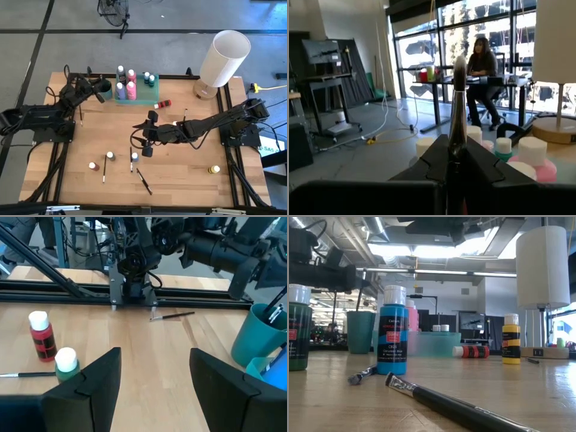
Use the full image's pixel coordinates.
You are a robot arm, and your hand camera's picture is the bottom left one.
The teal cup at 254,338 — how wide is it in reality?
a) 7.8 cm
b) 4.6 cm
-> a
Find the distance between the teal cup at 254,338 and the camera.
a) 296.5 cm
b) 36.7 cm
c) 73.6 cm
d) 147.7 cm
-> b
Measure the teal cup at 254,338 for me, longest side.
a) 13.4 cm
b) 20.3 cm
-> a
